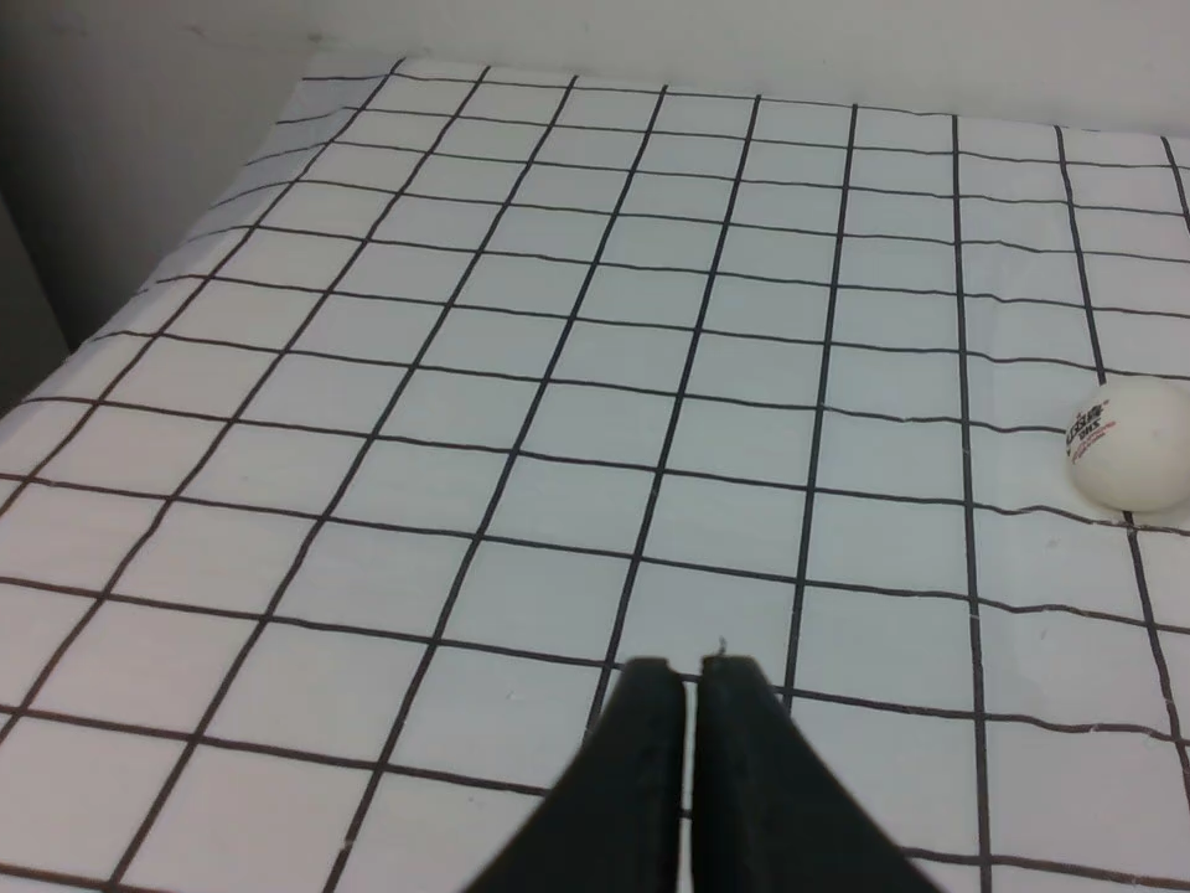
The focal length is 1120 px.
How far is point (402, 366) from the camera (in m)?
0.39
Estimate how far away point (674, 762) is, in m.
0.09
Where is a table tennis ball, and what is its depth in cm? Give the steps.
Position in the image: (1141, 438)
Edge pixels: (1139, 377), (1139, 510)
Span in the image = 510 - 377 = 133 px
Physical span ≈ 3.9 cm
Depth = focal length * physical span / span in the image = 1120 * 3.9 / 133 = 32.8 cm
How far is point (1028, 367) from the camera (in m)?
0.39
